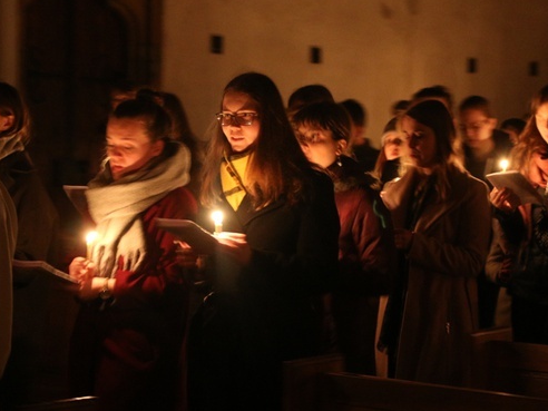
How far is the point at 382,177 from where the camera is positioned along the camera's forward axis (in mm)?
6913

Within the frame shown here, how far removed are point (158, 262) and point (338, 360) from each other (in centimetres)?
119

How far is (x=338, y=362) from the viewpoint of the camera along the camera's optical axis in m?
3.18

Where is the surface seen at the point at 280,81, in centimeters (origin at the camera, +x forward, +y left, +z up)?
(1015, -6, 111)

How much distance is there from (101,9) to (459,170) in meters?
5.03

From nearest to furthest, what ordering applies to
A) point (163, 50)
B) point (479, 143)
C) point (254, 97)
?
1. point (254, 97)
2. point (479, 143)
3. point (163, 50)

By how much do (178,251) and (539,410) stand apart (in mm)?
1423

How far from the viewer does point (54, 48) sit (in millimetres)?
9012

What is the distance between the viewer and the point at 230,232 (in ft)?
12.2

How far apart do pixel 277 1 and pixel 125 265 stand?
20.7 feet

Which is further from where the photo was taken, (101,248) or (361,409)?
(101,248)

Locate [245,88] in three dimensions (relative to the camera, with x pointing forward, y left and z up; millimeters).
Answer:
(3672, 92, 381)

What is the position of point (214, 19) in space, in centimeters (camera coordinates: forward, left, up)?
(969, 51, 160)

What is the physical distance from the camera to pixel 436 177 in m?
5.03

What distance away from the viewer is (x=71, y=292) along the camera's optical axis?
4.50m

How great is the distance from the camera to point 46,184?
8.89 metres

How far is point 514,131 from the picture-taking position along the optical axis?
834 centimetres

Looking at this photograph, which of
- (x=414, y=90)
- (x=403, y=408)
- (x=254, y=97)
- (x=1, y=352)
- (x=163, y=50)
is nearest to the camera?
(x=1, y=352)

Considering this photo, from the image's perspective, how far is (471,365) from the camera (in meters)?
3.68

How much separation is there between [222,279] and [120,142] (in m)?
0.87

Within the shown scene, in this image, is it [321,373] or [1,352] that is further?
[321,373]

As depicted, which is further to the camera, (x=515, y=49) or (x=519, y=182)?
(x=515, y=49)

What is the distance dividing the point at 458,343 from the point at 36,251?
6.20 feet
